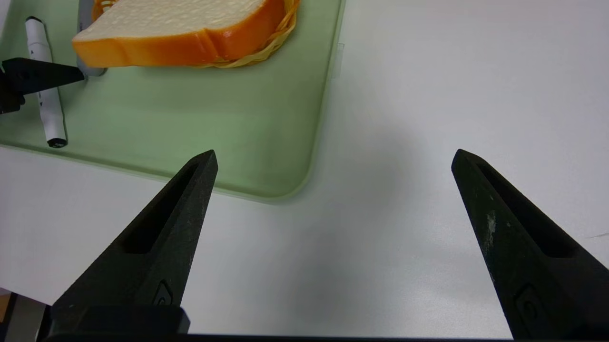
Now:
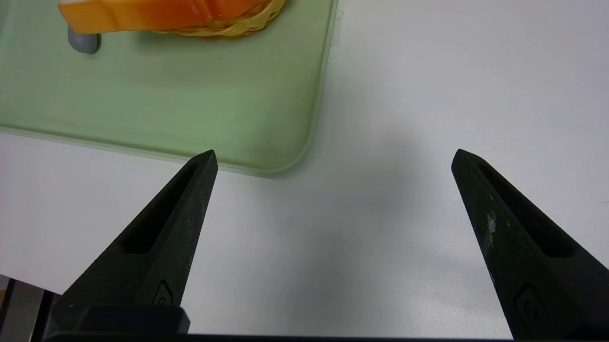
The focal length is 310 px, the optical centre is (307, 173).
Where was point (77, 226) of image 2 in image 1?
[81, 246]
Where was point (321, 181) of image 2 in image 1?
[322, 208]
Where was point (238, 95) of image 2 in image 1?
[241, 122]
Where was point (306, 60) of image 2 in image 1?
[307, 91]
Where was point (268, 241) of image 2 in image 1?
[269, 265]
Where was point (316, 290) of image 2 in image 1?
[315, 314]
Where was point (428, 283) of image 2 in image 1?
[423, 309]
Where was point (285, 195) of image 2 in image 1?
[286, 221]
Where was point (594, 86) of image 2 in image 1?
[579, 125]
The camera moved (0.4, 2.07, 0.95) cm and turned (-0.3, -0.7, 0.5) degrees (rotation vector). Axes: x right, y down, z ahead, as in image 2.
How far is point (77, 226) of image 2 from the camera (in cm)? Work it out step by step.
Same point in image 1: (81, 246)
Lens distortion: small
Without the rotation = (81, 246) rotated by (0.3, 0.7, -0.5) degrees = (88, 246)
Disparity in y = 246 - 226 = 20 px
Pixels from centre = 246 - 173 = 73 px
Depth = (focal length * move down - pixels from centre * move ahead) / disparity = (310 * 2.07 - 73 * 0.95) / 20 = (641.7 - 69.35) / 20 = 572.35 / 20 = 28.6 cm
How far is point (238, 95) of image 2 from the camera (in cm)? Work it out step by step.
Same point in image 1: (241, 122)
Lens distortion: small
Without the rotation = (241, 122) rotated by (0.3, 0.7, -0.5) degrees = (244, 121)
Disparity in y = 121 - 95 = 26 px
Pixels from centre = 121 - 173 = -52 px
Depth = (focal length * move down - pixels from centre * move ahead) / disparity = (310 * 2.07 - (-52) * 0.95) / 26 = (641.7 - (-49.4)) / 26 = 691.1 / 26 = 26.6 cm
